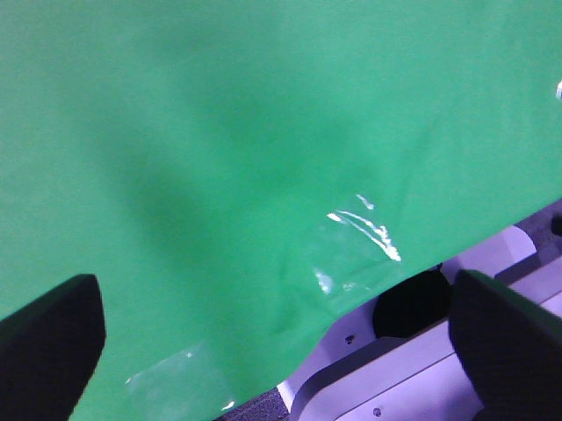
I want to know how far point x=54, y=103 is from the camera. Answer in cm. 28.3 centimeters
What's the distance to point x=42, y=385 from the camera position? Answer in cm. 9.2 centimeters
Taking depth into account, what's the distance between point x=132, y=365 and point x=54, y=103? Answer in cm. 18.0 centimeters
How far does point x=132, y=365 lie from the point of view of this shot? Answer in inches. 11.4 inches
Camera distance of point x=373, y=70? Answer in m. 0.312 meters
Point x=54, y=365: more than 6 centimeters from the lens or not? Yes
